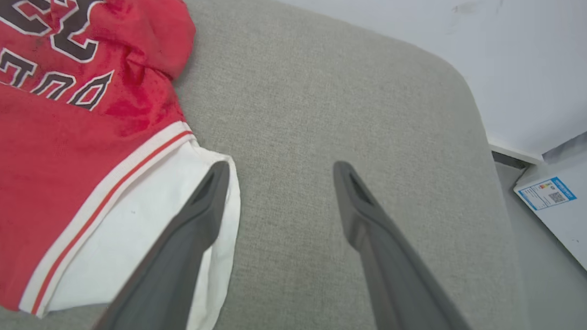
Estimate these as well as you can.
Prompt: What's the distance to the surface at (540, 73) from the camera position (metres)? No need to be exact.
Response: 0.58 m

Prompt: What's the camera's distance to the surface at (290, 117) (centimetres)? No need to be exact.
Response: 27 cm

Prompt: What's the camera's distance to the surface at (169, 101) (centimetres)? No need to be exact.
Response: 22 cm

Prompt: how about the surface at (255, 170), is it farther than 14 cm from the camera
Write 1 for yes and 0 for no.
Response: 1

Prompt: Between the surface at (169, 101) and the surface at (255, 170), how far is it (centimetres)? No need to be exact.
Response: 9 cm

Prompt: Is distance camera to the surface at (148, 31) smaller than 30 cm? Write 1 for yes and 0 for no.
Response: 1

